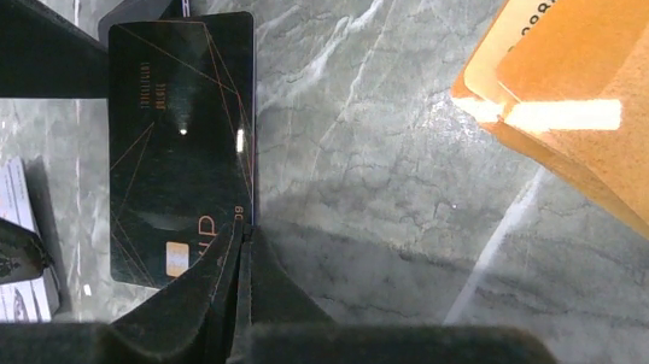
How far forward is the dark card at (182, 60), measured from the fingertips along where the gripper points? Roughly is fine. 0.04 metres
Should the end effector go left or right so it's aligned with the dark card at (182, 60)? left
